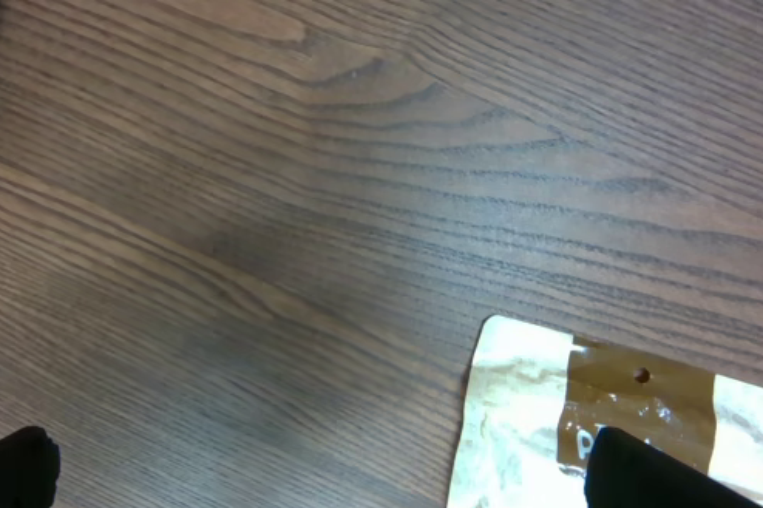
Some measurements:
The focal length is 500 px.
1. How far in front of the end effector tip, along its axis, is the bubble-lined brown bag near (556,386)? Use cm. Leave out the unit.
12.9
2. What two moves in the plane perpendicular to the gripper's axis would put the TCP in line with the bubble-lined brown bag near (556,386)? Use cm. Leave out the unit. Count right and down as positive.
+12.1, +8.4
